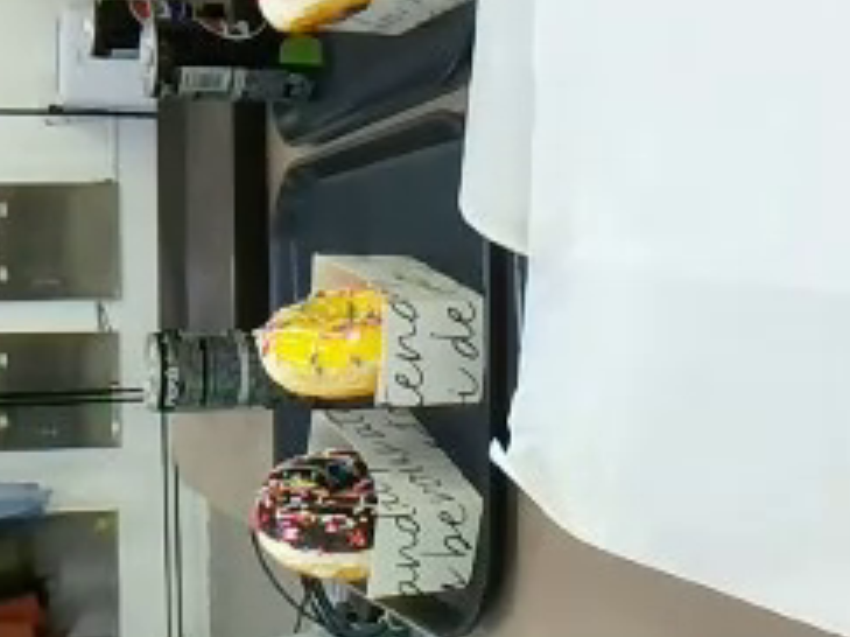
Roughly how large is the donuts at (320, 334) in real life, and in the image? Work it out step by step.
Real size ~ 5.2 cm
Opposite edges: (320, 288), (320, 404)
Size in the image = 404 - 288 = 116 px
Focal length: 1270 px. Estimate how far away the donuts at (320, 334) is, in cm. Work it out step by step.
Distance = focal length * real size / size in the image = 1270 * 5.2 / 116 = 56.9 cm
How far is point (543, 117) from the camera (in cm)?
46.1
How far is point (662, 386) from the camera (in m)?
0.419
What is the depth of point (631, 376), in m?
0.434
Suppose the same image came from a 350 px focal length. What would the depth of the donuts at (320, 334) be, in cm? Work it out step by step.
Distance = focal length * real size / size in the image = 350 * 5.2 / 116 = 15.7 cm
